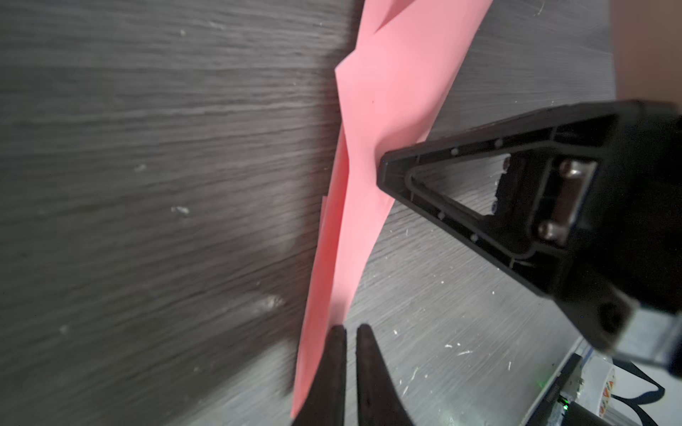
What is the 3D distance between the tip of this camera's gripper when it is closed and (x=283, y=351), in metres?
0.029

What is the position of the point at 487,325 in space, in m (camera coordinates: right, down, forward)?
(0.116, 0.094, 0.198)

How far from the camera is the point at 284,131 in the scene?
88 millimetres

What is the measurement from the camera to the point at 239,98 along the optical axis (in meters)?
0.079

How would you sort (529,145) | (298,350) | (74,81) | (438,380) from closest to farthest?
(74,81) → (529,145) → (298,350) → (438,380)

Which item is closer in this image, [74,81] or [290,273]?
[74,81]

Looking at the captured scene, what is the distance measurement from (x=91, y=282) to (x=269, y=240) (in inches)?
1.93

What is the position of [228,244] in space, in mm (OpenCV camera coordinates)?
(-42, 13, 84)

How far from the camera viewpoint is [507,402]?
0.799ft

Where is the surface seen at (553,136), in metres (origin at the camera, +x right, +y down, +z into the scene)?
(0.068, -0.021, 0.079)

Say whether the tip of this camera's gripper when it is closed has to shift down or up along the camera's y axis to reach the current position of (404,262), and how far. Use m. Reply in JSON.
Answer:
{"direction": "up", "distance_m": 0.021}

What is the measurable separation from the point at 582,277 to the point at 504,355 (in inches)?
7.84

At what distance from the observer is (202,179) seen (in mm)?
77

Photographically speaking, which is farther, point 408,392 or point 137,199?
point 408,392

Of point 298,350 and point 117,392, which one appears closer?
point 117,392

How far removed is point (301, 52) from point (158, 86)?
0.046 metres

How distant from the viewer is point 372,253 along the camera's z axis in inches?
4.72

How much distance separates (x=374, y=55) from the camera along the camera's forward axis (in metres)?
0.097

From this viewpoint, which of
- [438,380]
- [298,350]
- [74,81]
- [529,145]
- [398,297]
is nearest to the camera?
[74,81]

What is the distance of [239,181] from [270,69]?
3.8cm

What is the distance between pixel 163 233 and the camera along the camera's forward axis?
0.241 ft

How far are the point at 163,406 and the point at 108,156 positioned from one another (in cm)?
7.7

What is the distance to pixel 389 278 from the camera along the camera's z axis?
12.9 cm

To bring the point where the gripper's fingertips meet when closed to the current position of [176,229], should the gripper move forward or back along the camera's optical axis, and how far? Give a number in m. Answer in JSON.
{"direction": "back", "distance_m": 0.019}

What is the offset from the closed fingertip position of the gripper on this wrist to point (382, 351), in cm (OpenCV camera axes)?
(2.0, 2.6, 3.9)

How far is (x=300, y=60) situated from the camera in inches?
3.42
